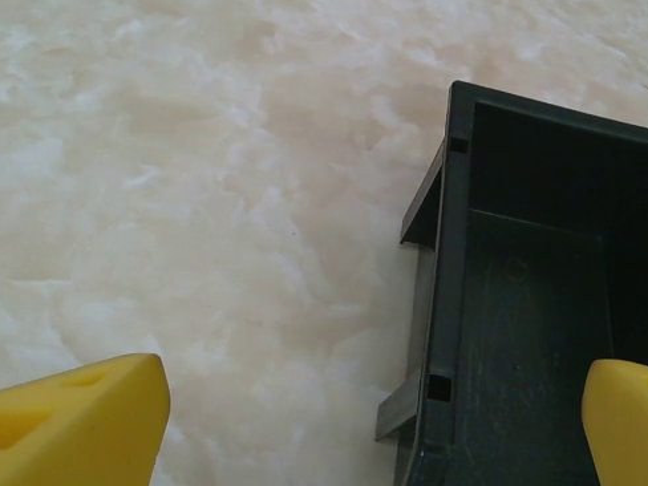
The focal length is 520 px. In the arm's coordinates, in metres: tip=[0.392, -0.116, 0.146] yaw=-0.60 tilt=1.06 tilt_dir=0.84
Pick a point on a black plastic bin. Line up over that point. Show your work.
Black plastic bin: pixel (576, 238)
Spot straight below the gripper: (298, 464)
Offset right in the picture ≈ 0.138 m
Offset up in the picture ≈ 0.112 m
Picture right, in the arm's axes = (cos(yaw), sin(yaw)) = (cos(-0.60), sin(-0.60)) = (0.825, -0.565)
Picture up, in the arm's axes = (-sin(yaw), cos(yaw)) = (0.565, 0.825)
Move = offset right · picture right + offset up · picture up = 0.138 · (0.825, -0.565) + 0.112 · (0.565, 0.825) = (0.177, 0.014) m
New position = tip + move = (0.392, -0.116) + (0.177, 0.014) = (0.569, -0.102) m
Length of the move = √(0.177² + 0.014²) = 0.178 m
Lined up before moving (within 0.02 m)? 0.178 ≥ 0.02, so no
